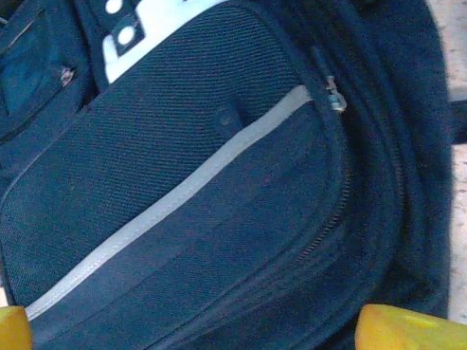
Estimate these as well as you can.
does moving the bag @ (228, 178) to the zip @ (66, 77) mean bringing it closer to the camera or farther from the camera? farther
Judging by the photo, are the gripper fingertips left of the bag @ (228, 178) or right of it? left
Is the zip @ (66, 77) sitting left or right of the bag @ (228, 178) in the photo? left
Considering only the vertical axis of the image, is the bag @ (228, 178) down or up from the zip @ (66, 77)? down
